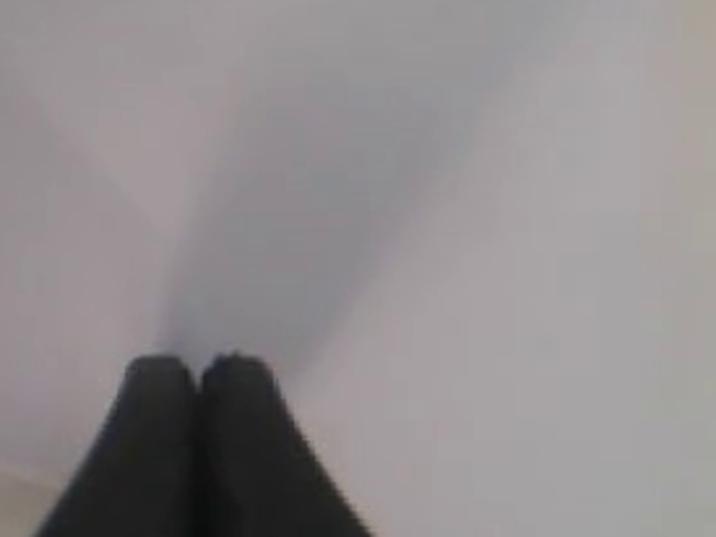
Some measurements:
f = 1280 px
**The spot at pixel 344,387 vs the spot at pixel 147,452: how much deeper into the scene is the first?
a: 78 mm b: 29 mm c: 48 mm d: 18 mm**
c

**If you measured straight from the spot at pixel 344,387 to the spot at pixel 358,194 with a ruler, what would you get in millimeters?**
21 mm

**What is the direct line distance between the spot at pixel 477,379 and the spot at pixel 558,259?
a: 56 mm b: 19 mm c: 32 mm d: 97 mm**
b

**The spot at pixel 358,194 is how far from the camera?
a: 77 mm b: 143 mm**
b

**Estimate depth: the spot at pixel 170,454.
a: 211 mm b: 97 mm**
b

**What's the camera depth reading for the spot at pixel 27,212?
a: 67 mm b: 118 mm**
b

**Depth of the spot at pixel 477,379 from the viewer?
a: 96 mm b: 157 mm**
b

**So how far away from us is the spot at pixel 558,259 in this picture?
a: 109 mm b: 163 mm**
b

